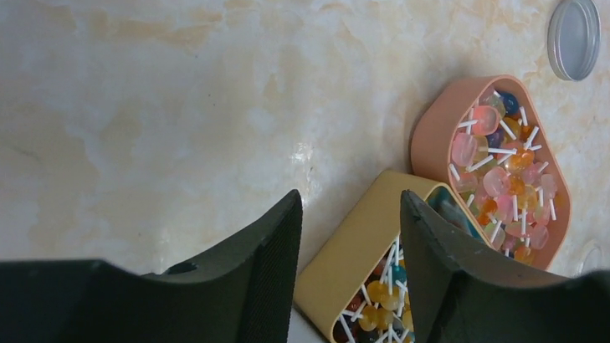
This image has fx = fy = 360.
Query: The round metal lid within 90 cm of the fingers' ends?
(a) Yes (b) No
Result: a
